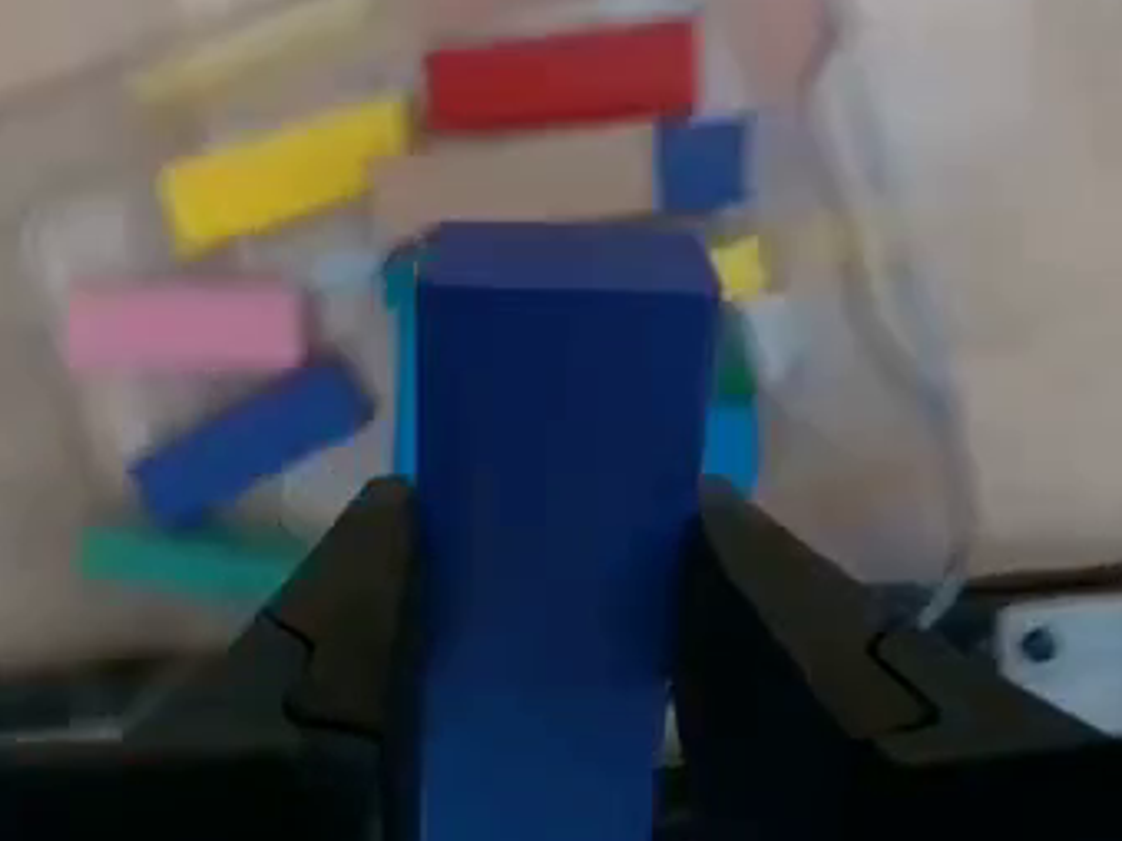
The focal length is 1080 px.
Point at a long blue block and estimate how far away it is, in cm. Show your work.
Position in the image: (312, 408)
Edge pixels: (231, 407), (269, 476)
Apparent span = √((269 − 231)² + (476 − 407)²) = 79 px
Real span ≈ 2.4 cm
Distance = focal length × real span / apparent span = 1080 × 2.4 / 79 = 32.8 cm
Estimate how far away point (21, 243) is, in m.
0.346
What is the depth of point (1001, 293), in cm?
29.9
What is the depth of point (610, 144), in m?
0.301
